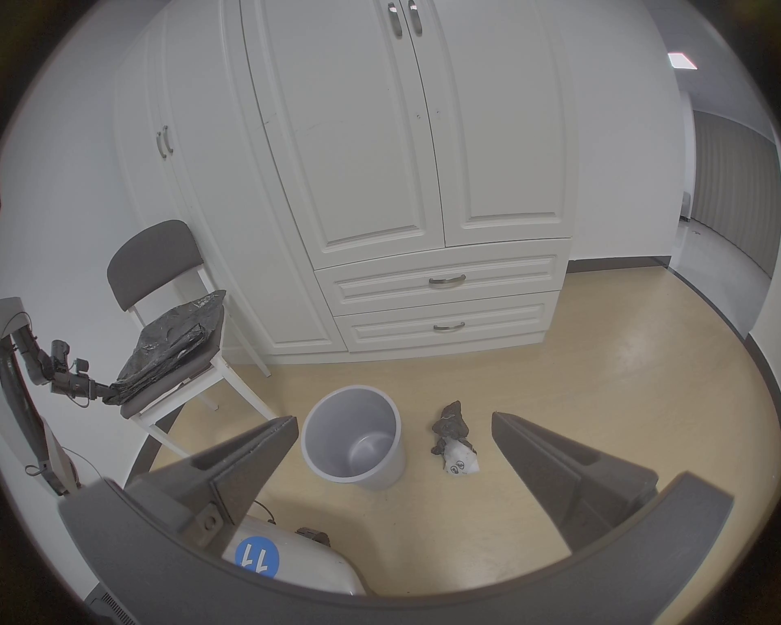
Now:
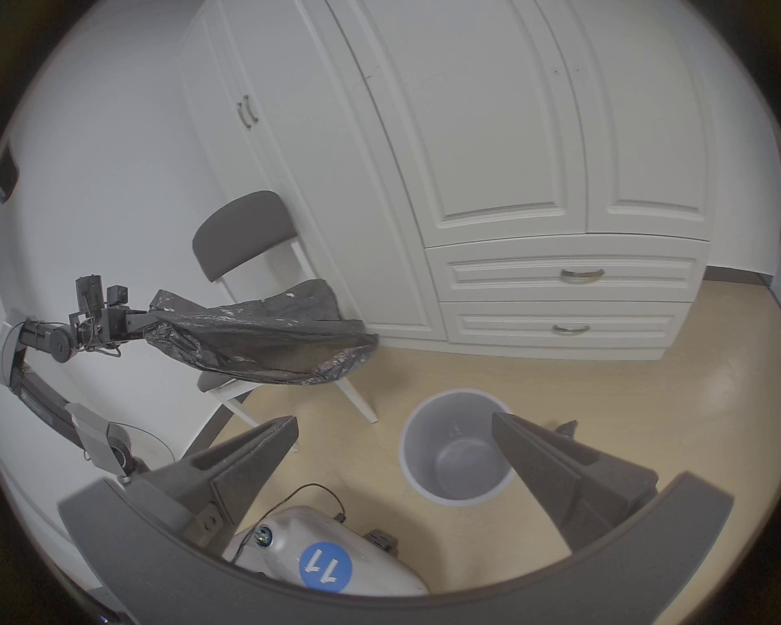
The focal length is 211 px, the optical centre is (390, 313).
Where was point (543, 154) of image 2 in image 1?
[403, 187]
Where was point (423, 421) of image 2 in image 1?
[323, 419]
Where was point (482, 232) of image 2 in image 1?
[359, 254]
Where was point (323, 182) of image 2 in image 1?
[226, 213]
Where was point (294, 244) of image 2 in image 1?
[201, 271]
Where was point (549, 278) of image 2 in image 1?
[420, 287]
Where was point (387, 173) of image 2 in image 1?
[279, 207]
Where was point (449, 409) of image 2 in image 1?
[345, 406]
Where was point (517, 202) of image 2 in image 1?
[384, 228]
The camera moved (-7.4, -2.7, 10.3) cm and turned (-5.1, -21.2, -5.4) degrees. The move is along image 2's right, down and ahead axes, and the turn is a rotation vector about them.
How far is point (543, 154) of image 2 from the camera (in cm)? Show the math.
In image 1: (403, 187)
Lens distortion: too large to triangulate
Estimated depth ≈ 29.2 cm
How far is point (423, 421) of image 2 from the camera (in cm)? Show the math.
In image 1: (323, 419)
Lens distortion: too large to triangulate
Estimated depth ≈ 43.4 cm
